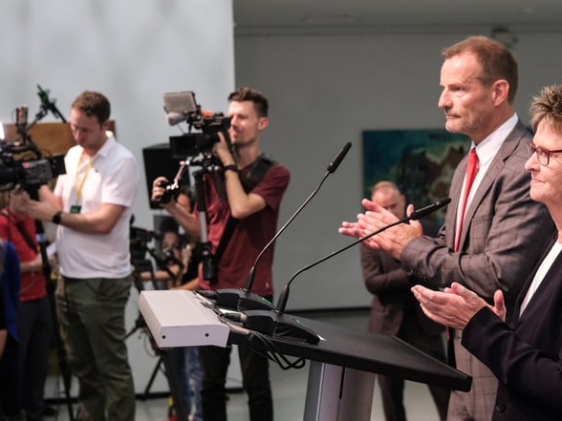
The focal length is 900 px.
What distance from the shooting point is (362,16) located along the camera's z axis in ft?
28.9

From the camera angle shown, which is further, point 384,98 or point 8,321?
point 384,98

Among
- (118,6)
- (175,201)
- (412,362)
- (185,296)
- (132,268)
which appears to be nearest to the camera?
(412,362)

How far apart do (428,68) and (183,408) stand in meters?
6.35

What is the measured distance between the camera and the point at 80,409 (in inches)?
169

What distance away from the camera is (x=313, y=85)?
31.5ft

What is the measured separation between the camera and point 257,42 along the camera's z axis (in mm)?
9593

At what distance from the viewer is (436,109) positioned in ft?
32.2

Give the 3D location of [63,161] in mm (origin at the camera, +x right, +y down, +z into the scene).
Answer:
(-1022, -229, 4242)

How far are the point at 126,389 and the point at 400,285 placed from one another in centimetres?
139

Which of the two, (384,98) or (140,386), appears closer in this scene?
(140,386)

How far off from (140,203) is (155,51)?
1.00 meters

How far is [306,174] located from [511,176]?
7.31m

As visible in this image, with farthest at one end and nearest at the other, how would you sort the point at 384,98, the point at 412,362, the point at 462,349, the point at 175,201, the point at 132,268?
the point at 384,98, the point at 132,268, the point at 175,201, the point at 462,349, the point at 412,362

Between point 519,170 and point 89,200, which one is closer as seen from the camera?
point 519,170

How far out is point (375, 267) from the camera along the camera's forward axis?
4499mm

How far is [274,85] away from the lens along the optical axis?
9.57m

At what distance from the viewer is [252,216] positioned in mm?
3804

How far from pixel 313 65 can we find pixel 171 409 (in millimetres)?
5232

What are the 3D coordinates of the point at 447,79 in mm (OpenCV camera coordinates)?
(475, -373, 2547)

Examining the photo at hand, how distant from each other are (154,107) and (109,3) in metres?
0.73

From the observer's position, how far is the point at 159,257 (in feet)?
16.3

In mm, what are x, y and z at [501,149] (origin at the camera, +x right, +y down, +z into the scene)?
(603, -167, 2441)
